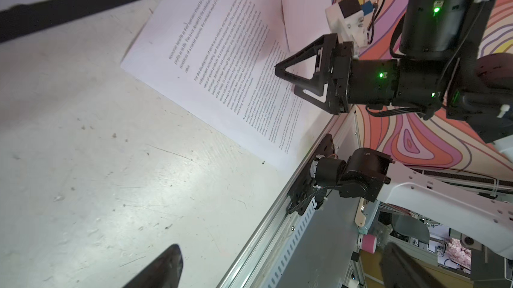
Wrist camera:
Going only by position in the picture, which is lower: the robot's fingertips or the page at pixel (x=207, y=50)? In the picture, the robot's fingertips appear lower than the page at pixel (x=207, y=50).
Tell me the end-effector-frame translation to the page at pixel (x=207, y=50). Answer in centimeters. It's 8.3 centimeters to the left, 7.3 centimeters up and 19.9 centimeters forward in the gripper's frame.
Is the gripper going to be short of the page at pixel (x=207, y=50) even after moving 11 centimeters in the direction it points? Yep.
